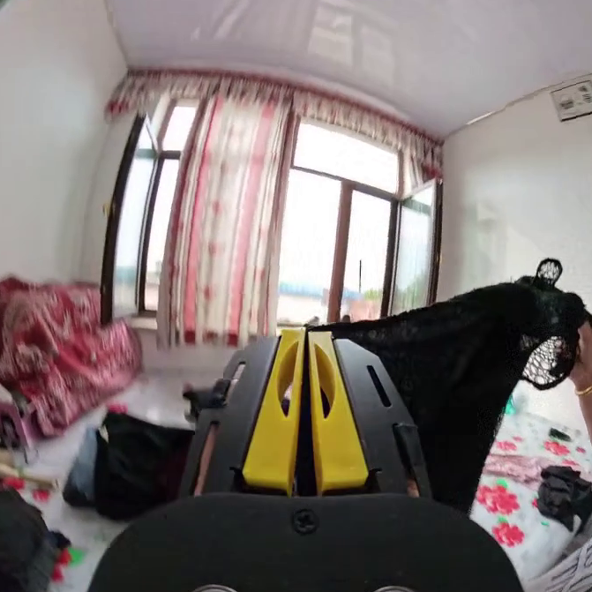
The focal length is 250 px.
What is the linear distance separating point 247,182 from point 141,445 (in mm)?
2567

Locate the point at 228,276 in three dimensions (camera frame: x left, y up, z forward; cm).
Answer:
(70.7, 21.3, 257.7)

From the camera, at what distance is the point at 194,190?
7.987 ft

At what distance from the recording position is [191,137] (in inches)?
93.04

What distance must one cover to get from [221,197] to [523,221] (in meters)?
3.159

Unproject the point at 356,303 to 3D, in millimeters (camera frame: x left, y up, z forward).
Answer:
(-806, -96, 3229)

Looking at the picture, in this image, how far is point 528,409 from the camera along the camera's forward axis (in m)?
1.512

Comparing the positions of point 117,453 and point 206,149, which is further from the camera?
point 206,149

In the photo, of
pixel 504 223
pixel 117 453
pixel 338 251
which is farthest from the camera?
pixel 338 251

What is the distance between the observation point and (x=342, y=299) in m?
3.166

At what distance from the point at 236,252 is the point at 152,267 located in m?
0.991

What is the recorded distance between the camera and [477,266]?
2362 mm

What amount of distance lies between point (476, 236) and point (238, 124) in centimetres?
302.4

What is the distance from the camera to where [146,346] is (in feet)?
7.825

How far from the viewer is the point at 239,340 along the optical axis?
259.0cm

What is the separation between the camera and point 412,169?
9.935ft

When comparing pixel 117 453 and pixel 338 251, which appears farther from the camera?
pixel 338 251

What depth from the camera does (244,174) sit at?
8.411 ft

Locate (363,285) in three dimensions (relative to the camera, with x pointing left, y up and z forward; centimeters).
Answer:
(-88.8, 15.3, 323.0)

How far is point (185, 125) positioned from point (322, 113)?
165.0 centimetres

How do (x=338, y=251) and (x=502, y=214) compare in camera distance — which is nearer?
(x=502, y=214)

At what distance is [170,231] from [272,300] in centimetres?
131.1

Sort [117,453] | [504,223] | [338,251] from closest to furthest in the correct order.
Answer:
[117,453] → [504,223] → [338,251]
